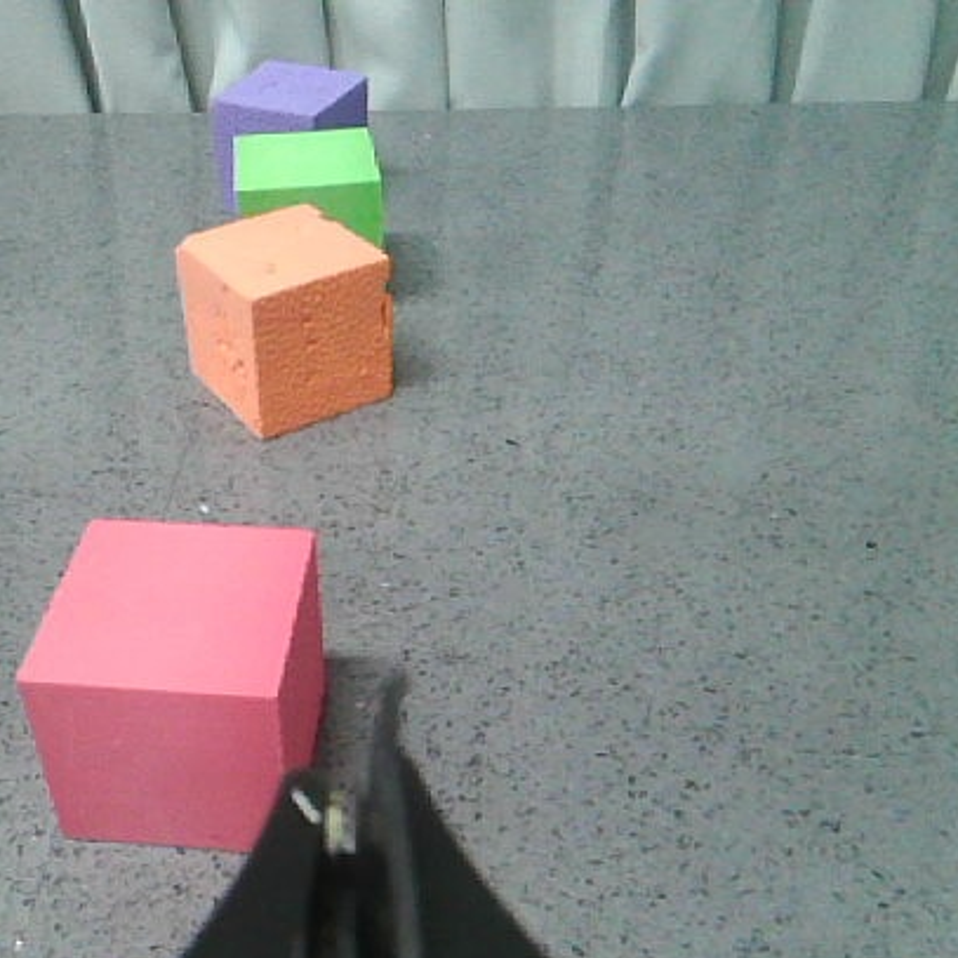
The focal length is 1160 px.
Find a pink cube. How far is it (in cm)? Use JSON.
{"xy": [173, 681], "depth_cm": 26.5}
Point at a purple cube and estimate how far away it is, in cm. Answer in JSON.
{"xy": [285, 95], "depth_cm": 57.2}
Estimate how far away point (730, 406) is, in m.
0.45
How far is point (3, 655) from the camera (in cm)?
36.0
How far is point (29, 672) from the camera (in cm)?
27.0
